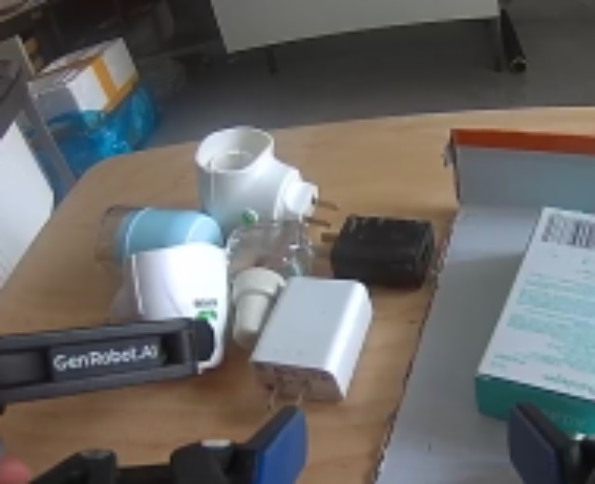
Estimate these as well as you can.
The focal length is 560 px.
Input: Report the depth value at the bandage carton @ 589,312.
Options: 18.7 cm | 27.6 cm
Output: 18.7 cm
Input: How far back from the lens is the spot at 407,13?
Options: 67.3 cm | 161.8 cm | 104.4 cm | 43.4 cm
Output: 104.4 cm
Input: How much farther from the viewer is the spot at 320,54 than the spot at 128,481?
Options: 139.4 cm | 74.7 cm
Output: 139.4 cm
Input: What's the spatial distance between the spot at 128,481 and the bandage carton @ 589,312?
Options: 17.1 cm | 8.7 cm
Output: 17.1 cm
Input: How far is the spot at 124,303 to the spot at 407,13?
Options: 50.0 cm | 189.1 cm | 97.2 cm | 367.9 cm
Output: 97.2 cm
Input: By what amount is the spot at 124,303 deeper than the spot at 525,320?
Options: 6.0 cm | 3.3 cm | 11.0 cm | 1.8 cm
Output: 6.0 cm
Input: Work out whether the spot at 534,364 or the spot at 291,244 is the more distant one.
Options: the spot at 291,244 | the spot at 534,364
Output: the spot at 291,244
